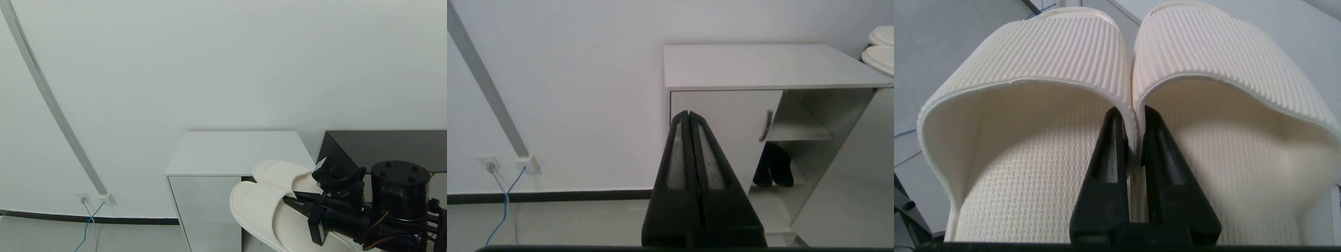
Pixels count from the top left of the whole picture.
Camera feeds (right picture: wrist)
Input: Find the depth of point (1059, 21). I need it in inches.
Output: 7.6 in, roughly.
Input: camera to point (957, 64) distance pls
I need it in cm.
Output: Estimated at 117.0 cm.
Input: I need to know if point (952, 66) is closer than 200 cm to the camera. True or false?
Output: True.
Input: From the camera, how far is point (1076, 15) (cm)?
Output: 19.9 cm.
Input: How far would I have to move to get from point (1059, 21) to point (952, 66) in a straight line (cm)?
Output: Approximately 126.9 cm.
